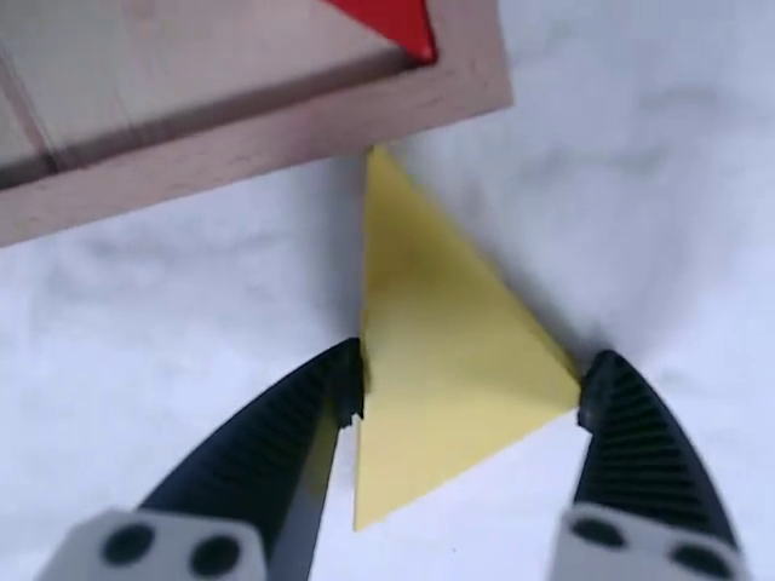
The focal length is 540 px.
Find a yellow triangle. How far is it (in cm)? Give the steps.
Pixel: (466, 374)
Opposite edges: (362, 338), (556, 345)
Apparent size = √((556 − 362)² + (345 − 338)²) = 194 px
Real size ≈ 4.5 cm
Distance = focal length × real size ÷ apparent size = 540 × 4.5 ÷ 194 = 12.5 cm
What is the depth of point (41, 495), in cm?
17.2
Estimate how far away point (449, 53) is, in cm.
9.7
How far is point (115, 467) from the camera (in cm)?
16.2
